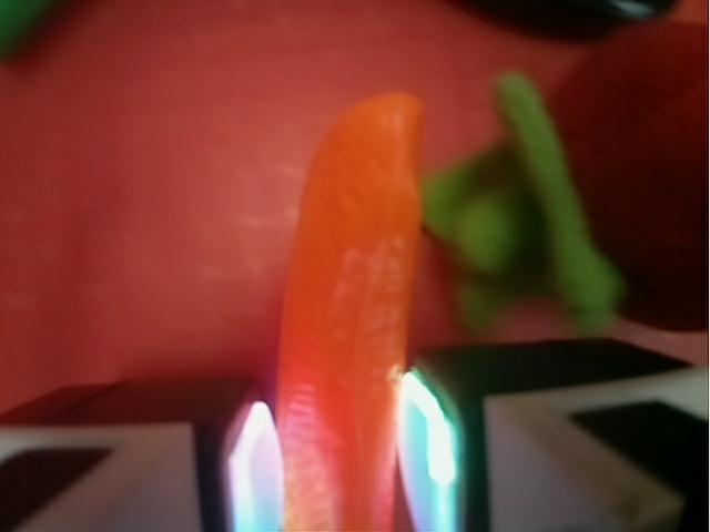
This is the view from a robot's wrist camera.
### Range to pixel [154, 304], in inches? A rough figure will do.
3 inches

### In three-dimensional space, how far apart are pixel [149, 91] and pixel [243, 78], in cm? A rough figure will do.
2 centimeters

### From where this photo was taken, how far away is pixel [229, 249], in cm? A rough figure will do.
7 centimeters

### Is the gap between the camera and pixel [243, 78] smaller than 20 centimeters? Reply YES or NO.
YES

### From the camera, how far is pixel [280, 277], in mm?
68 millimeters

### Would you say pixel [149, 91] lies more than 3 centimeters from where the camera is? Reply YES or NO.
YES

